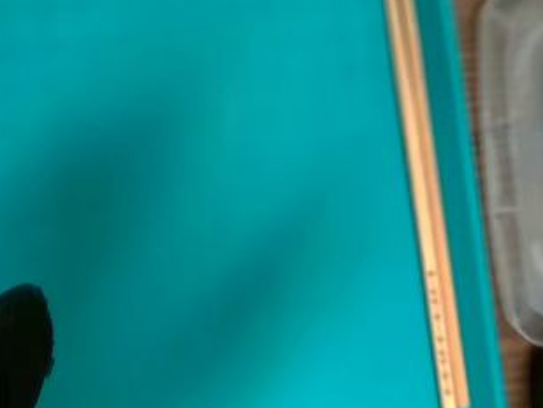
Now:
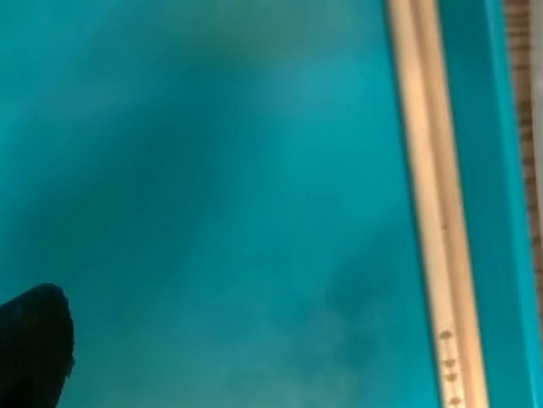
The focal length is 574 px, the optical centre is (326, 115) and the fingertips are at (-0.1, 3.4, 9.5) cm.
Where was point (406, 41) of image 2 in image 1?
[405, 91]
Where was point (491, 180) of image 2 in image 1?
[458, 178]
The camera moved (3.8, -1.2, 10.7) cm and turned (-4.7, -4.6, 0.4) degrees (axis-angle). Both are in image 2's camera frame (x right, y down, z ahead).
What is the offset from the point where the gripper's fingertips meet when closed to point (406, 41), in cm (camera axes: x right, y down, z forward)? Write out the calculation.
In image 1: (405, 91)
Lens distortion: small
Corrected for the turn = (405, 91) rotated by (4.7, 4.6, -0.4) degrees = (453, 42)
Shift in x = 453 - 406 = 47 px
Pixels from centre = 453 - 326 = 127 px
Depth = (focal length · move right - pixels from centre · move ahead) / shift = (574 · 3.8 - 127 · 10.7) / 47 = (2181.2 - 1358.9) / 47 = 822.3 / 47 = 17.5 cm
Right of the camera = (x - centre x) · depth / focal length = (406 - 326) · 17.5 / 574 = 2.4 cm
Down from the camera = (y - centre y) · depth / focal length = (41 - 115) · 17.5 / 574 = -2.3 cm
Offset = (right, down, depth) - fingertips = (2.4, -2.3, 17.5) - (-0.1, 3.4, 9.5) = (2.5, -5.7, 8.0) cm
Is that point where the fingertips would close? no
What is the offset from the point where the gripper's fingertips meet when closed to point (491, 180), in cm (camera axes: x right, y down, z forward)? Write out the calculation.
In image 1: (458, 178)
Lens distortion: small
Corrected for the turn = (458, 178) rotated by (4.7, 4.6, -0.4) degrees = (507, 130)
Shift in y = 130 - 180 = -50 px
Pixels from centre = 130 - 115 = 15 px
Depth = (focal length · move down - pixels from centre · move ahead) / shift = (574 · (-1.2) - 15 · 10.7) / (-50) = (-688.8 - 160.5) / (-50) = -849.3 / (-50) = 17.0 cm
Right of the camera = (x - centre x) · depth / focal length = (491 - 326) · 17.0 / 574 = 4.9 cm
Down from the camera = (y - centre y) · depth / focal length = (180 - 115) · 17.0 / 574 = 1.9 cm
Offset = (right, down, depth) - fingertips = (4.9, 1.9, 17.0) - (-0.1, 3.4, 9.5) = (5.0, -1.5, 7.5) cm
Is that point where the fingertips would close? no
